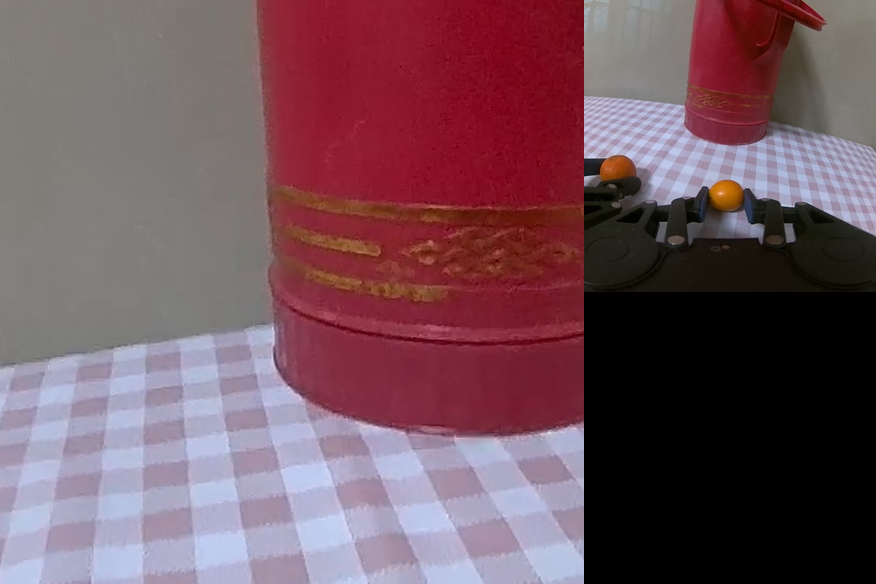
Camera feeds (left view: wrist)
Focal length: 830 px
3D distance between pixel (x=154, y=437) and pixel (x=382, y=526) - 9.9 cm.
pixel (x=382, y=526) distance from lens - 22.9 cm.
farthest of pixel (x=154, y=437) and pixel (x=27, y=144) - Pixel (x=27, y=144).
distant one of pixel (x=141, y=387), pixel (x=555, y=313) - Pixel (x=141, y=387).
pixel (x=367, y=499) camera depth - 24.3 cm.
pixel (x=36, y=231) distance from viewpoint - 38.9 cm.
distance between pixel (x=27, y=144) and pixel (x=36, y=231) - 4.3 cm.
